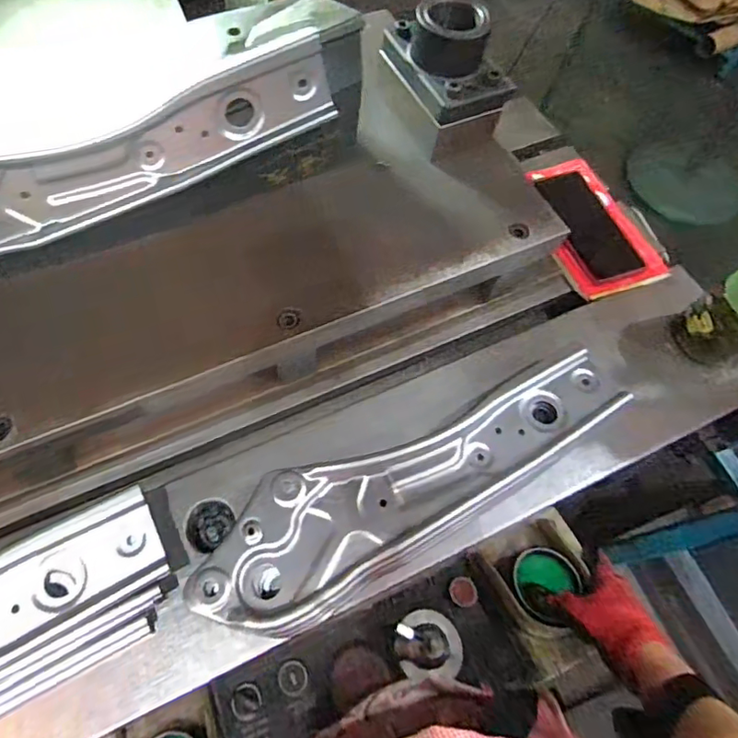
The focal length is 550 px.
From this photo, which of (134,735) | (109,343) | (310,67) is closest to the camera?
(310,67)

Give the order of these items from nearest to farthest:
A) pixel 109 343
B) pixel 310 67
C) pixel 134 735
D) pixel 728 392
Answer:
1. pixel 310 67
2. pixel 109 343
3. pixel 134 735
4. pixel 728 392

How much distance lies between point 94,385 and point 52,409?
3.9 centimetres

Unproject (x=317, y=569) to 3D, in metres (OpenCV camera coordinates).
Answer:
(-0.045, 0.162, 0.482)

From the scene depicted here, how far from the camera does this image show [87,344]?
491mm

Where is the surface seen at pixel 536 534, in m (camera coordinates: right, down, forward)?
(0.190, 0.185, 0.698)

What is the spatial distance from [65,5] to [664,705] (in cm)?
129.9

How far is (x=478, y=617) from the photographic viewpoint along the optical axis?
656 mm

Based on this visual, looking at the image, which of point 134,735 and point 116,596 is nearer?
point 116,596

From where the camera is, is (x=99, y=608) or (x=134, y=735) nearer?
(x=99, y=608)

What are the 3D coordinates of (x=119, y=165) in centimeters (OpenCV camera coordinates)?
(-20.6, -16.8, 41.6)

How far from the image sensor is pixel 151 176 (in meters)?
0.43

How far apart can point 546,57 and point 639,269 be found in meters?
1.73

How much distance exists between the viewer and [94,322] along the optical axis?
49.2 cm

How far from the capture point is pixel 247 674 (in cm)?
62.0

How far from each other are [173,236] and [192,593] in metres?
0.31

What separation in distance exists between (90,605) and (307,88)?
458 mm

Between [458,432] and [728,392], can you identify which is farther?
[728,392]

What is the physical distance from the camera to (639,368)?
660mm

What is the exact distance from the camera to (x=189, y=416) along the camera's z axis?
54.1cm

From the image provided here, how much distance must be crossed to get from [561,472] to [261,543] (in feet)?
1.02

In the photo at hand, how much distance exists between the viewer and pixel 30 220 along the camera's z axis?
1.358ft

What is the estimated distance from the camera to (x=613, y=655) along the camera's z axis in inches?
22.40
